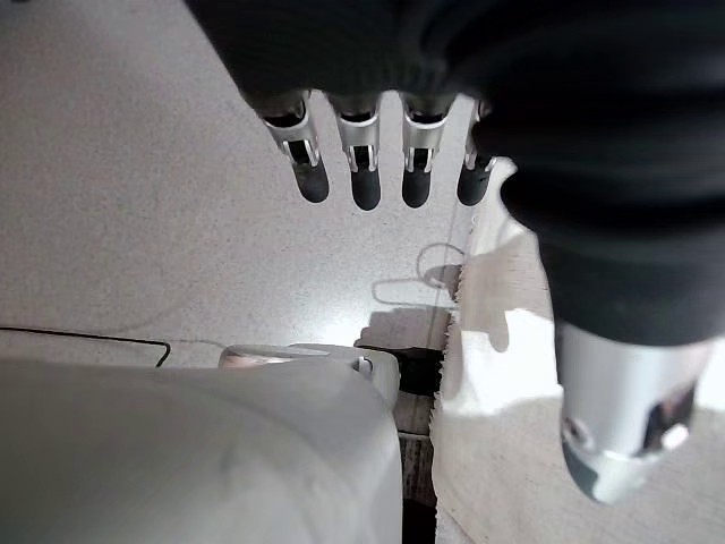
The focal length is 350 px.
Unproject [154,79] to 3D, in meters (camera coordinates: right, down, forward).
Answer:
(-0.472, -0.466, 0.778)

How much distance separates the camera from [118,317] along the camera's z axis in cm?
74.0

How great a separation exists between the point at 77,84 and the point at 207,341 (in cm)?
66.0

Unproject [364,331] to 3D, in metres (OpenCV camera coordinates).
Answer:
(-0.012, 0.078, 0.702)

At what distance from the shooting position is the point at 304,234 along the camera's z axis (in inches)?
28.47

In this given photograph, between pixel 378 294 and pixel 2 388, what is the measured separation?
23.51 inches

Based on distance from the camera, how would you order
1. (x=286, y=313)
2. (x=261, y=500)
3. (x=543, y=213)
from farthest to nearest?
(x=286, y=313) → (x=261, y=500) → (x=543, y=213)

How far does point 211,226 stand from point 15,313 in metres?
0.469

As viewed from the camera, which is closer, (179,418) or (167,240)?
(179,418)

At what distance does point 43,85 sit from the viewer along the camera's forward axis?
0.800 metres

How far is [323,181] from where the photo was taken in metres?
0.168

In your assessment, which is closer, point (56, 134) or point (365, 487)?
point (365, 487)

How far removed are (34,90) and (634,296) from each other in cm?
119.3

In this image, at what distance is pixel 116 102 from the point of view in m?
0.781

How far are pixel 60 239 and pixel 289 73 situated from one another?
0.949 meters

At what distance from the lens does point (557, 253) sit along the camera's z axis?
0.069 m

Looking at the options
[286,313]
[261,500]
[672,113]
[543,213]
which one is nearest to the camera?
[672,113]

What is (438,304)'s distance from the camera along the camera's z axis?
695mm

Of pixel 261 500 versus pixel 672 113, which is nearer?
pixel 672 113

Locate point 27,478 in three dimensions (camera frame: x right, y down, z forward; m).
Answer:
(-0.089, 0.049, 0.091)

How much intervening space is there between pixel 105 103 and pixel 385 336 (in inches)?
31.42

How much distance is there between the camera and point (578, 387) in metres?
0.087

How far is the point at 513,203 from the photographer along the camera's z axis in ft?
0.233
